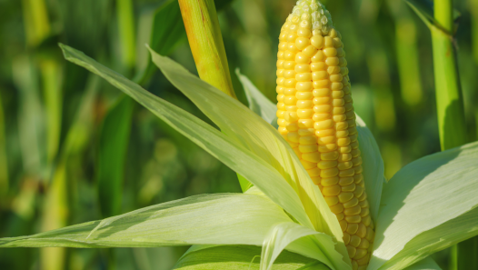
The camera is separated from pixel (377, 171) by 42.6 cm.
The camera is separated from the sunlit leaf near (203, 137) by 34.0 cm.
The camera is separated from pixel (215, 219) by 34.8 cm.
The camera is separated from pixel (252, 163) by 34.7 cm.
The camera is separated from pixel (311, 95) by 37.1 cm.
